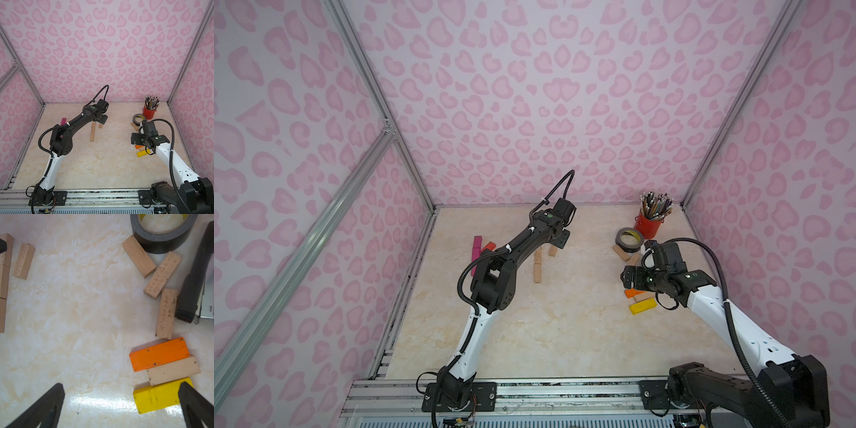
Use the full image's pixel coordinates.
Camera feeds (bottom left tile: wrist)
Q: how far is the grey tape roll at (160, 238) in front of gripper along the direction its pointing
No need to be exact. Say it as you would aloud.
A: six inches
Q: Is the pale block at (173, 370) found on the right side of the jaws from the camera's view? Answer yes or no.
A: yes
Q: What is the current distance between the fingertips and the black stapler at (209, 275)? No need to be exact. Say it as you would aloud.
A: eight inches
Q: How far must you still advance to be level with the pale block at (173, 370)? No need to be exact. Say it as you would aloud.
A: three inches
